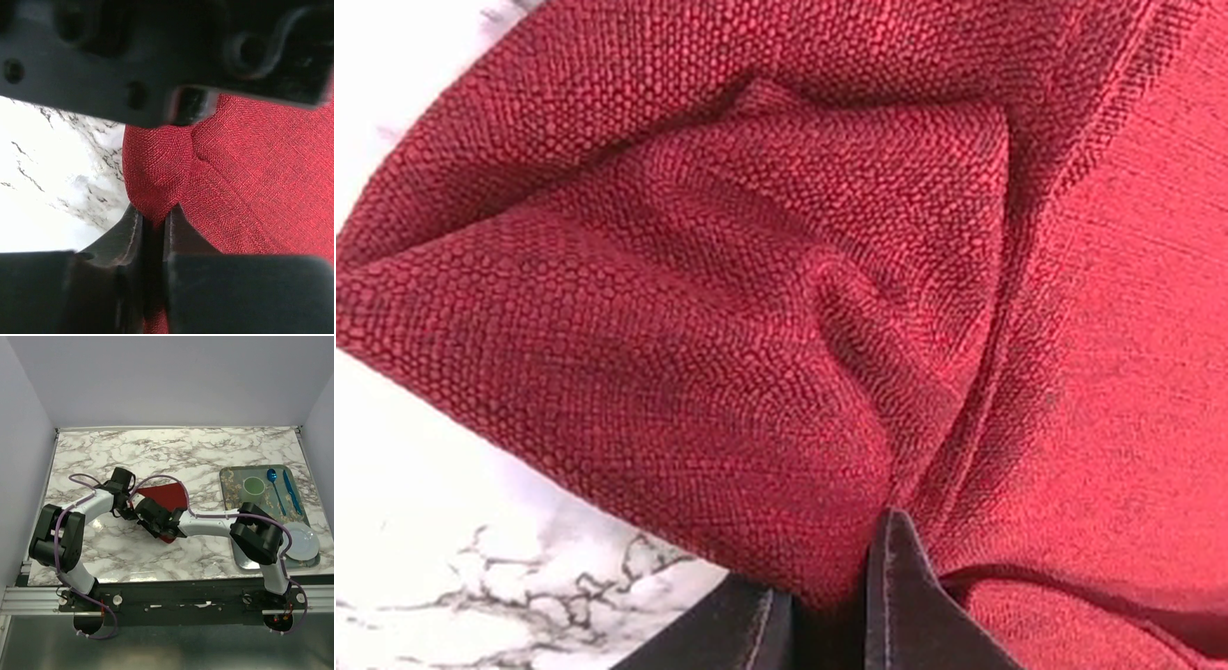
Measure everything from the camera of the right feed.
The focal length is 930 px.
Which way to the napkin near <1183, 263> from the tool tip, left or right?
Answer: right
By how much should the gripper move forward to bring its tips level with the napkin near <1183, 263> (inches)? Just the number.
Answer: 1.6
